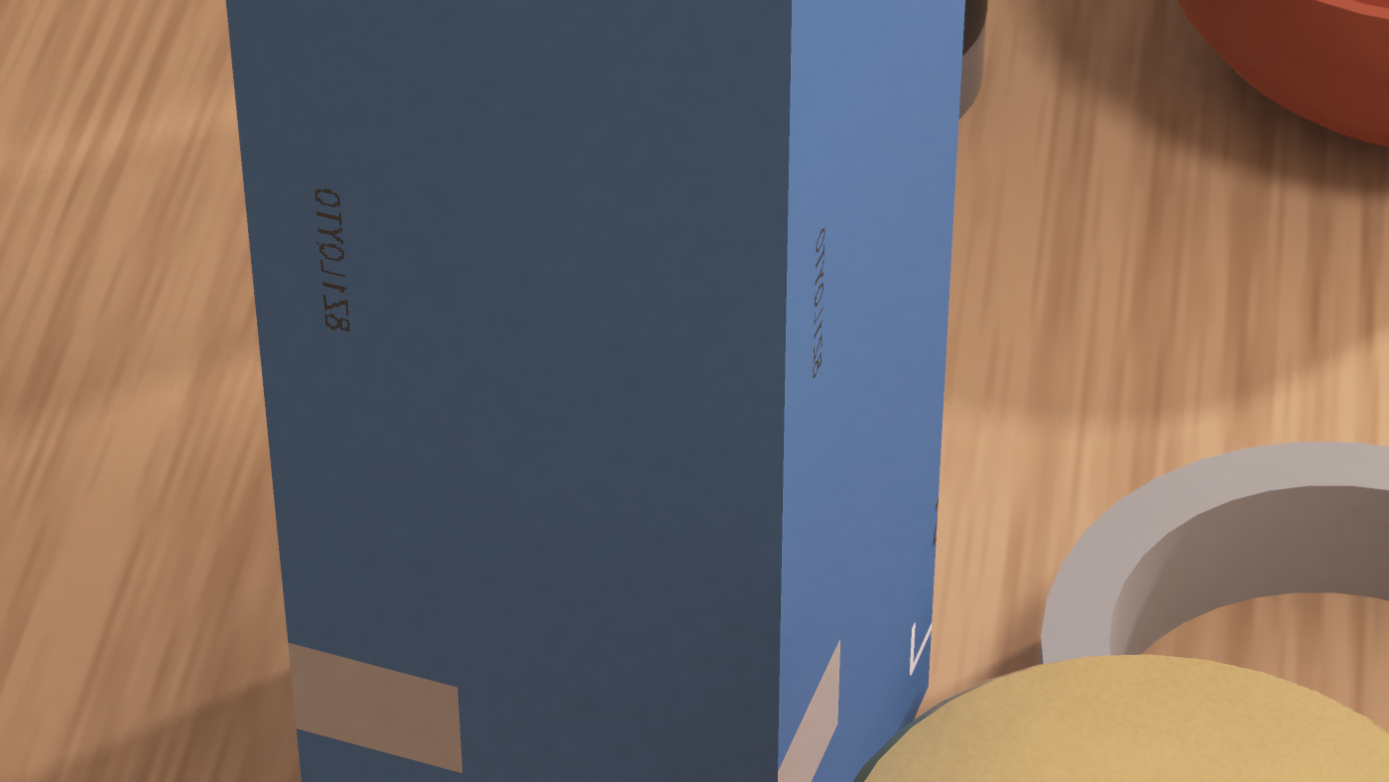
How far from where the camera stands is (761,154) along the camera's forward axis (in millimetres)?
483

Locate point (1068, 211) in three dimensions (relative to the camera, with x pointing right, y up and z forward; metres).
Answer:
(0.068, 0.032, 0.735)

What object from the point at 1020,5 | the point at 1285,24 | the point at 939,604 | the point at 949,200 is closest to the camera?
the point at 949,200

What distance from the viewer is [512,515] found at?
53.9 centimetres

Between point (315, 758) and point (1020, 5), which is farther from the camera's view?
point (1020, 5)

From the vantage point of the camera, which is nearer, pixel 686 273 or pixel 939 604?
pixel 686 273

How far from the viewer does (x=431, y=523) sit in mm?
546

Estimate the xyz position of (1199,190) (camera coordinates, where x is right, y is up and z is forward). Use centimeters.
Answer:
(9.2, 3.7, 74.0)

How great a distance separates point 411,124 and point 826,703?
12.0 cm

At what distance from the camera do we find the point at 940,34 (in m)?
0.55

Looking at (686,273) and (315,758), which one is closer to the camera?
(686,273)

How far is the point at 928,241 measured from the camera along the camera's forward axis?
56.8cm

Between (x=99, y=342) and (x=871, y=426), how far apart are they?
0.20 m

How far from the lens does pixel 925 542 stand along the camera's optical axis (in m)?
0.61

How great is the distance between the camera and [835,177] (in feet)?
1.66

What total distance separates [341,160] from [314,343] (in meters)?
0.03

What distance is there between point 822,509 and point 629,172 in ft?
0.23

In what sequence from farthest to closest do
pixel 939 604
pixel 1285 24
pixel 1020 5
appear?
pixel 1020 5 > pixel 1285 24 > pixel 939 604

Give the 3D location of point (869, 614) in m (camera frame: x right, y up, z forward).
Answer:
(0.025, -0.032, 0.588)

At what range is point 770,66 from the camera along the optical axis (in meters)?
0.47

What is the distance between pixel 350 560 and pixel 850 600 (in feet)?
0.23

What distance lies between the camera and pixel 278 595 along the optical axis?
0.66 meters

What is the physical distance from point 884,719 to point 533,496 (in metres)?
0.10
